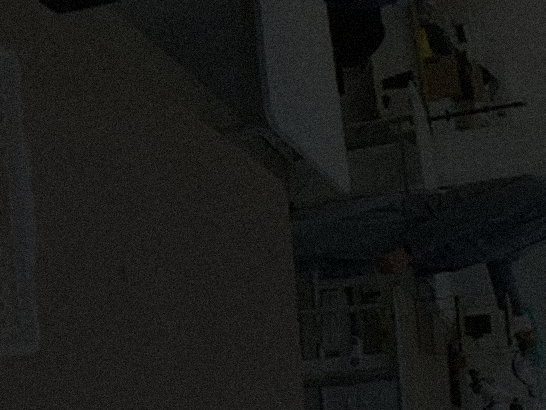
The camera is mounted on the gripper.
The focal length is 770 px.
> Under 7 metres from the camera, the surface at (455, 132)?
yes
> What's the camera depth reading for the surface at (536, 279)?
About 4.49 metres from the camera.
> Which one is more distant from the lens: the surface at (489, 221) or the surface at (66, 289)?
The surface at (489, 221) sits farther back.
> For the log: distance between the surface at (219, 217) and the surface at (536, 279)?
The distance is about 3.91 metres.
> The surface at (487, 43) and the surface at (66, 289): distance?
My estimate is 4.33 metres.
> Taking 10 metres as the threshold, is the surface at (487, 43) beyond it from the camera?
no
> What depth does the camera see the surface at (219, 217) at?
That's 0.99 metres.
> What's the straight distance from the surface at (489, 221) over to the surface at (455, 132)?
The distance is about 2.97 metres.
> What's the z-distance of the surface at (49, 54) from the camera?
Roughly 0.68 metres.
